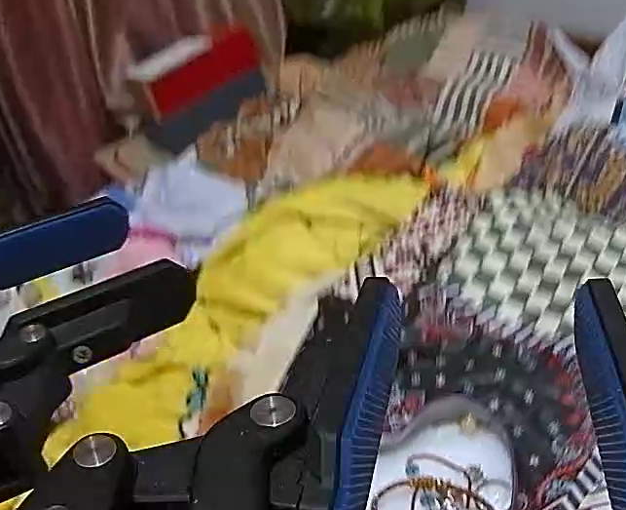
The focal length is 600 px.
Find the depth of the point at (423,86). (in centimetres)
~109.3 centimetres
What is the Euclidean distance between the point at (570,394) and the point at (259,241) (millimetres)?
~361 millimetres
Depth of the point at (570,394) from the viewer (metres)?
~0.348 metres
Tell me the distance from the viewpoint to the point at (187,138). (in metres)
~1.249 metres
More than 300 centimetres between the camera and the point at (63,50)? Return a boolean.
false
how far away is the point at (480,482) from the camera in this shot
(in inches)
~12.0 inches
